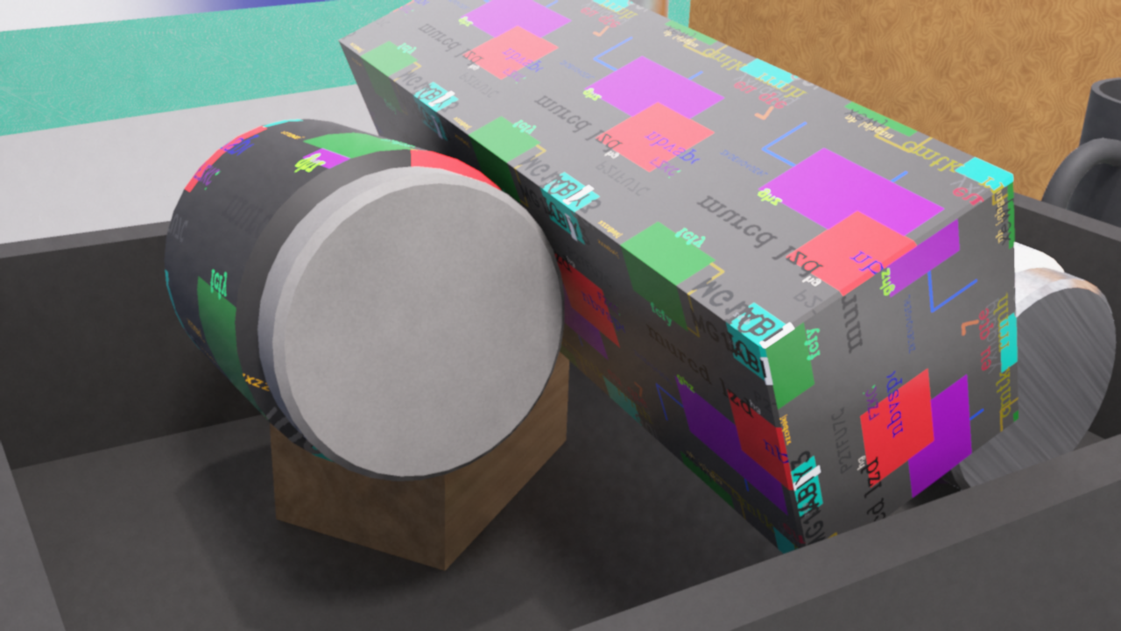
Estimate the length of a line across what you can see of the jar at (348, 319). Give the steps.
Actual size ≈ 7.6 cm
Opposite edges: (289, 439), (432, 152)
Apparent size = sqrt((432 - 289)^2 + (439 - 152)^2) = 321 px
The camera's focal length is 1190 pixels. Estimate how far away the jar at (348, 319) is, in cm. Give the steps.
Depth = focal length * actual size / apparent size = 1190 * 7.6 / 321 = 28.2 cm
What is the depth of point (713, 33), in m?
1.173
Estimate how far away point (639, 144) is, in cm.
28.1
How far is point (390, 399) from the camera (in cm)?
27.5
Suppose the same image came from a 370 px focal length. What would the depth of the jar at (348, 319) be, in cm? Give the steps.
Depth = focal length * actual size / apparent size = 370 * 7.6 / 321 = 8.8 cm
